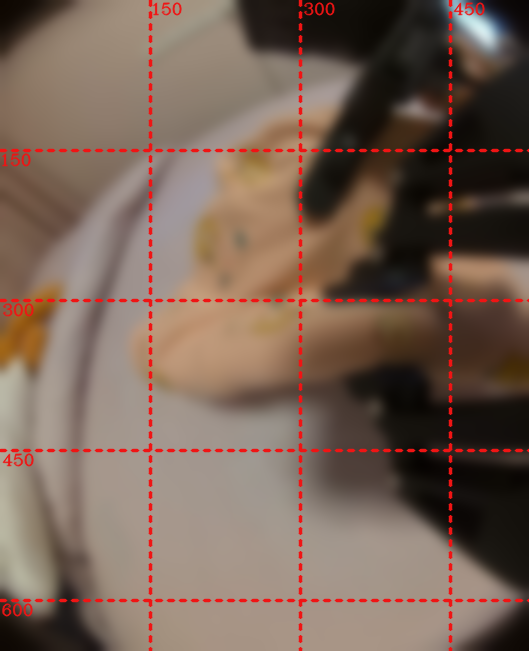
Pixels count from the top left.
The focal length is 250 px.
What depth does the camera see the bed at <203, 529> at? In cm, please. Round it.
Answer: Approx. 15 centimeters
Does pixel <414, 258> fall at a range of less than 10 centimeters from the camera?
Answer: Yep
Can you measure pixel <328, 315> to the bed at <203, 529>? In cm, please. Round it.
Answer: Approx. 20 centimeters
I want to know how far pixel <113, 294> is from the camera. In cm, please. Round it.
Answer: Approx. 39 centimeters
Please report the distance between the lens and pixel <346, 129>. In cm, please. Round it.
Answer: Approx. 8 centimeters
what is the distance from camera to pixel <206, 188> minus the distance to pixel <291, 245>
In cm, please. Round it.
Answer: Approx. 25 centimeters
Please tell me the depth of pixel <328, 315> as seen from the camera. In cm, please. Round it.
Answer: Approx. 9 centimeters
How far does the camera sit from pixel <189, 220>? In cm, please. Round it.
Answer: Approx. 35 centimeters
